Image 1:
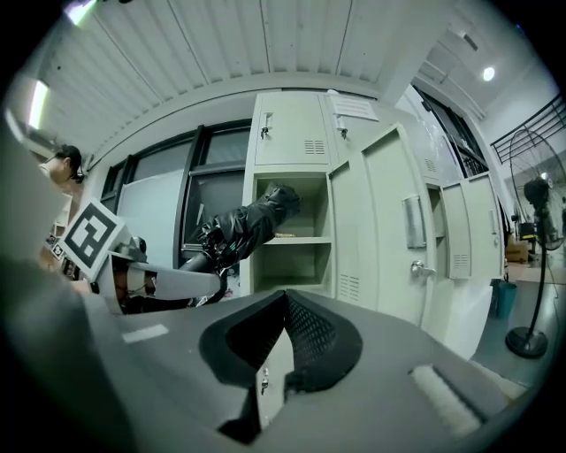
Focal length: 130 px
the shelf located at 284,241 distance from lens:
43.6 cm.
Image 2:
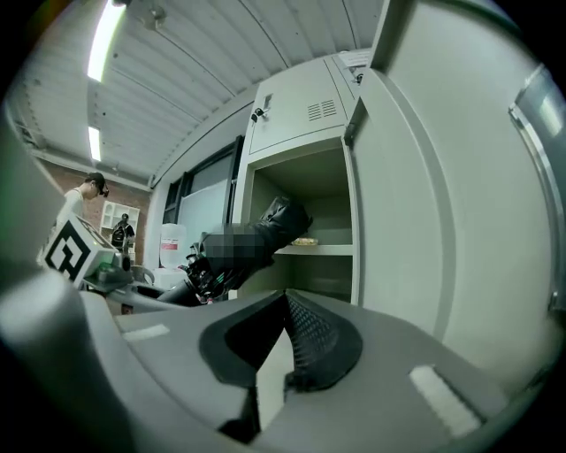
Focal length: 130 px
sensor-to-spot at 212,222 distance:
161.1 cm.
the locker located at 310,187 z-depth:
47.8 cm.
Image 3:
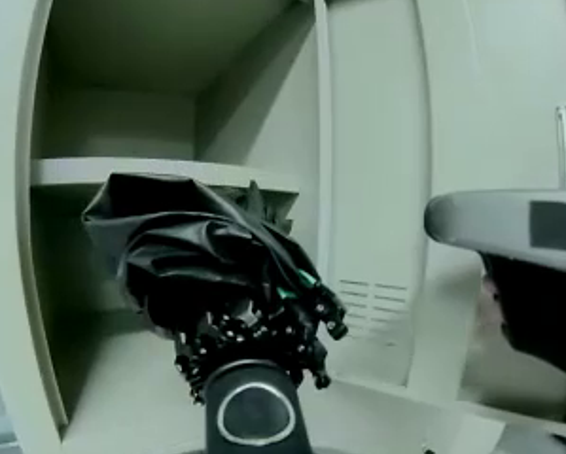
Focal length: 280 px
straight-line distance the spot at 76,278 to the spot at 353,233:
46.9 cm.
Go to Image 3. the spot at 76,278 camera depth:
42.9 cm.
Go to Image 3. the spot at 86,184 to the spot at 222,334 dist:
19.0 cm.
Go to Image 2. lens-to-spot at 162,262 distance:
103.5 cm.
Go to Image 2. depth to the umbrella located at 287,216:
21.8 cm.
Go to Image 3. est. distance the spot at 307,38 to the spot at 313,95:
7.0 cm.
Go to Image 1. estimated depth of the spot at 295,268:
72.6 cm.
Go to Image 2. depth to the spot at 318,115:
25.2 cm.
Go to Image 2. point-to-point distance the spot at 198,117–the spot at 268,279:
235.0 cm.
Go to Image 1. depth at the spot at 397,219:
20.1 cm.
